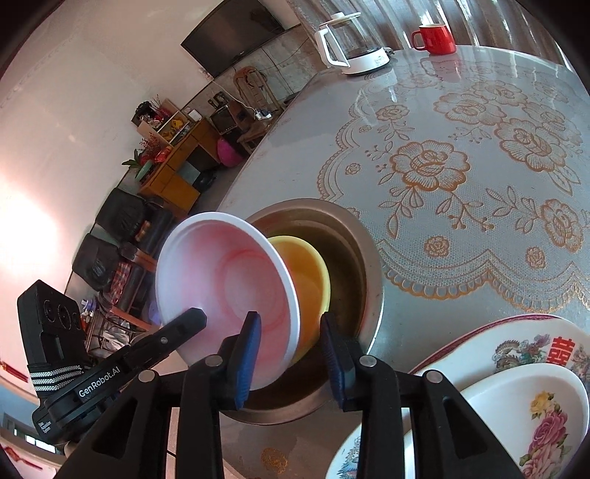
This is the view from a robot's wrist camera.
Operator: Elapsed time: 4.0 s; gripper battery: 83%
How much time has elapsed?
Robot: 4.0 s
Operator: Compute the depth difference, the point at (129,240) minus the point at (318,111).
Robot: 171.4cm behind.
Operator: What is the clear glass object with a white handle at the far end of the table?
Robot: It is a glass pitcher or kettle with a white handle.
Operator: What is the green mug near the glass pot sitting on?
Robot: The mug is red, not green, and it sits on the table with the floral cover.
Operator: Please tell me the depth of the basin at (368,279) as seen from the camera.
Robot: Approximately 11.9cm.
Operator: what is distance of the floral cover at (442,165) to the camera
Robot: The camera is 17.9cm from the floral cover at (442,165).
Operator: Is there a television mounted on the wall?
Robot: Yes, there is.
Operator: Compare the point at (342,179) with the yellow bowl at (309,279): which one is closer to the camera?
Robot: Closer: the yellow bowl at (309,279)
